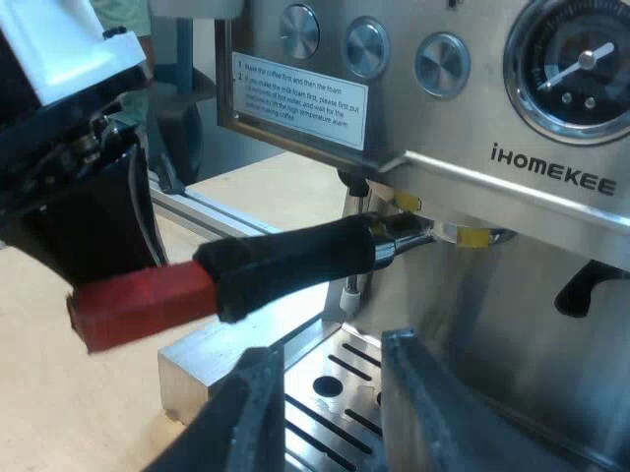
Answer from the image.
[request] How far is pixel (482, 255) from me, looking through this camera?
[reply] 34.1 centimetres
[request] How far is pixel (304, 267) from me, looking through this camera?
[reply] 25.7 centimetres
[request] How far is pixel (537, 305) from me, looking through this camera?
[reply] 33.3 centimetres
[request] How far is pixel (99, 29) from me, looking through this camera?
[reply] 19.5 centimetres
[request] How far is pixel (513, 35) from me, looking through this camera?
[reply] 18.3 centimetres
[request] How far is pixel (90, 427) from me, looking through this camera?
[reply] 40.7 centimetres
